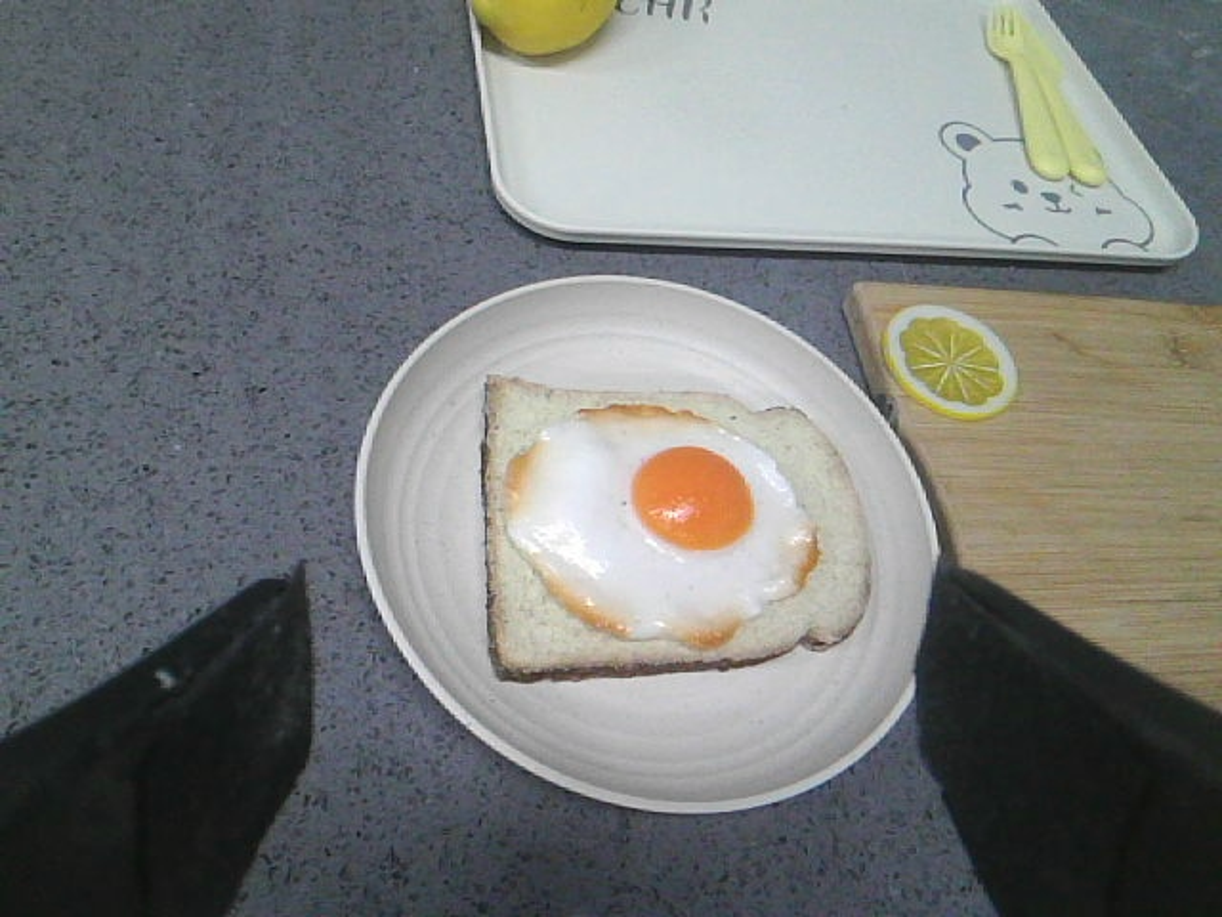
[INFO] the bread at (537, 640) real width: 13.4 centimeters
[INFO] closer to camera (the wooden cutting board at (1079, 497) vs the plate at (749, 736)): The plate
